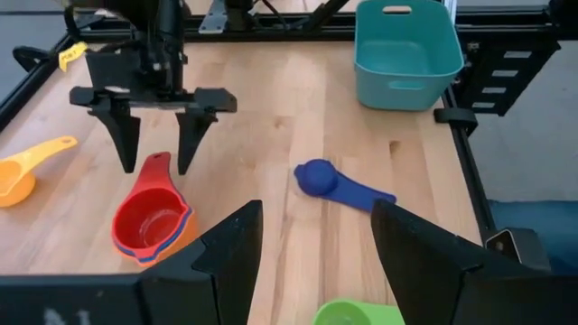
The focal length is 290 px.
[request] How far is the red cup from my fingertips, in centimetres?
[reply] 29.6 cm
